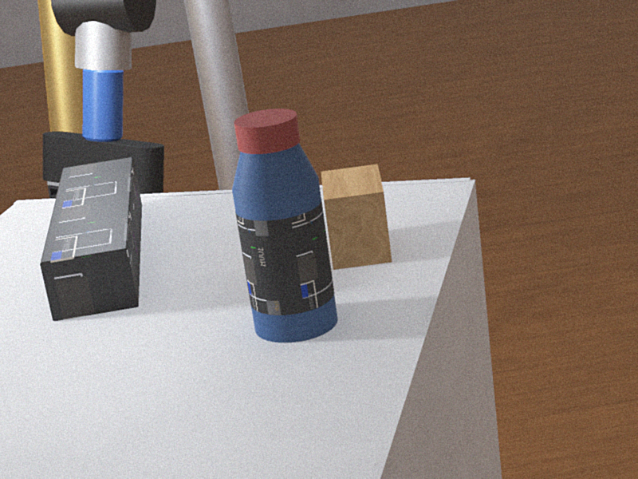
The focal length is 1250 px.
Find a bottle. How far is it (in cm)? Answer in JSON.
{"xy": [281, 230], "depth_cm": 58.9}
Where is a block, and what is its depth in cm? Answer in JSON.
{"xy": [356, 216], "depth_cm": 67.9}
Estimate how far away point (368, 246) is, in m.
0.69
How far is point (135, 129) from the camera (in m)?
3.23
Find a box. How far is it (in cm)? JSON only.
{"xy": [94, 241], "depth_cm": 68.0}
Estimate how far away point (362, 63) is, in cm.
358.3
